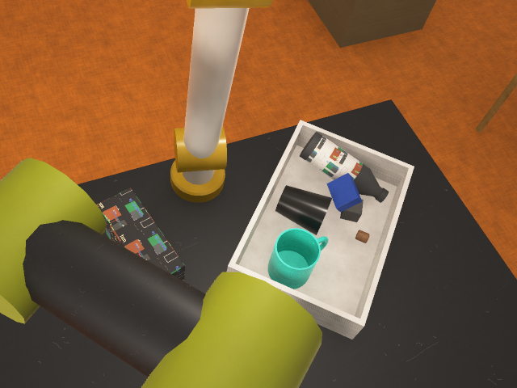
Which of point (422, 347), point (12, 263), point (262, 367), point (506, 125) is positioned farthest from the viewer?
point (506, 125)

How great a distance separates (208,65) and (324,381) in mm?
582

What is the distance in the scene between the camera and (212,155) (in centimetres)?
102.7

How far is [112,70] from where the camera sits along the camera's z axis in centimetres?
219.9

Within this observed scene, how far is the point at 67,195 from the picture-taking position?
510 mm

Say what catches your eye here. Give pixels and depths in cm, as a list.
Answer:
- bottle [341, 166]: 113.5 cm
- cup [304, 208]: 106.8 cm

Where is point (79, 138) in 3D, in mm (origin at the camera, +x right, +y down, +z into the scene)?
(-652, -202, 2006)

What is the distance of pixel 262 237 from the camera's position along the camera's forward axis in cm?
110.2

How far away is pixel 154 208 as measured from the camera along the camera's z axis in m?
1.106

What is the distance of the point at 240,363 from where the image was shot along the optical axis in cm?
40.2

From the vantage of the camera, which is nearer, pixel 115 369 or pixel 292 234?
pixel 115 369

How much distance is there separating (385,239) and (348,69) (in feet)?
4.830

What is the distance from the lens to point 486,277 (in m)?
1.125

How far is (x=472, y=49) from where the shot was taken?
256.1 cm

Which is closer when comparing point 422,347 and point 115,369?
point 115,369

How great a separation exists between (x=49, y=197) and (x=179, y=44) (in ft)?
6.349

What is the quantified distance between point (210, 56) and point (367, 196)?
58.3 cm

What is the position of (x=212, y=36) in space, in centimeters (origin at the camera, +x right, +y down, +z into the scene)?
(-5.8, -19.6, 68.5)
